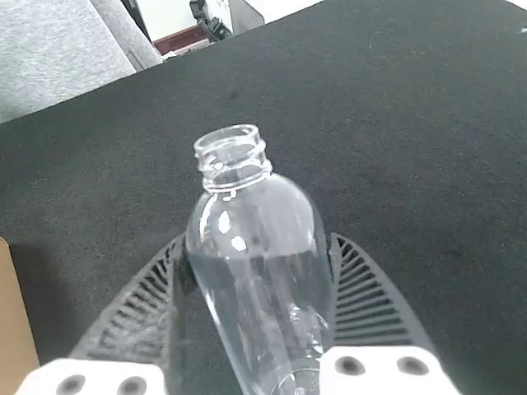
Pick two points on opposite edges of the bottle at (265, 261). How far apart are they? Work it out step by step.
Physical size: about 4.2 cm
Opposite edges: (194, 272), (326, 252)
Size in pixels = sqrt((326 - 194)^2 + (272 - 252)^2) = 134 px
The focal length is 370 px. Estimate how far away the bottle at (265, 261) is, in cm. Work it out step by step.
Distance = focal length * physical size / size in pixels = 370 * 4.2 / 134 = 11.6 cm
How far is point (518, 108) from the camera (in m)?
0.30
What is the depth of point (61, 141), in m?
0.37
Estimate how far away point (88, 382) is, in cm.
7.4
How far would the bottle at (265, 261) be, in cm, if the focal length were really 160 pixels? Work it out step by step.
Distance = focal length * physical size / size in pixels = 160 * 4.2 / 134 = 5.0 cm
